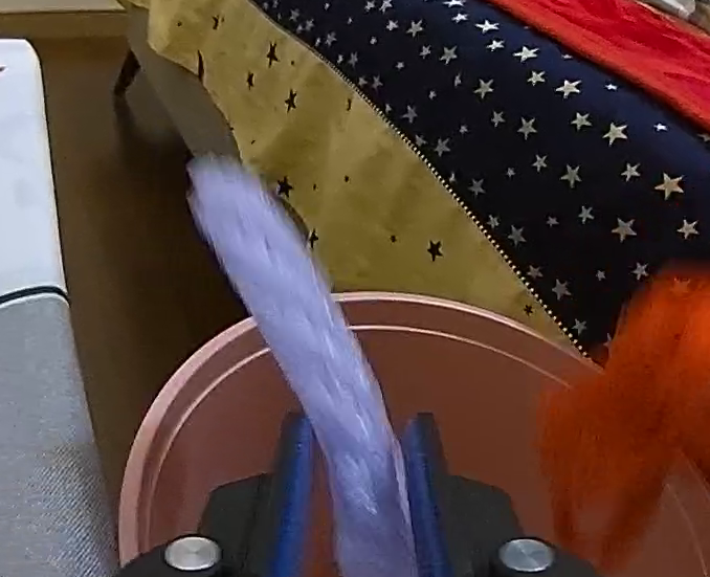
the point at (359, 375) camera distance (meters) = 0.126
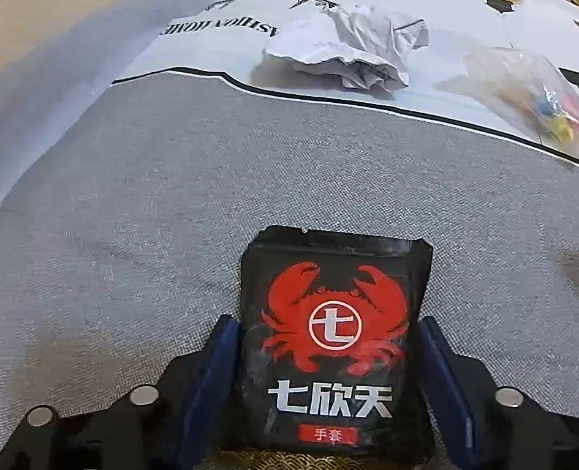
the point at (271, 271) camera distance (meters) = 0.120
